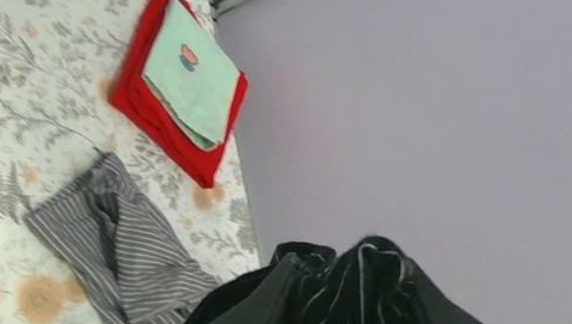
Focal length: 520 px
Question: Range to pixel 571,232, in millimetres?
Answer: 659

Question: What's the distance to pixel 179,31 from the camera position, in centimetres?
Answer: 76.6

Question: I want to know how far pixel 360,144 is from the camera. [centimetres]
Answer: 83.4

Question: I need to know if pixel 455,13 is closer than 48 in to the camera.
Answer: Yes.

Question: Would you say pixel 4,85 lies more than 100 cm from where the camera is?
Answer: No.

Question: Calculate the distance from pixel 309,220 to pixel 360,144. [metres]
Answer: 0.153

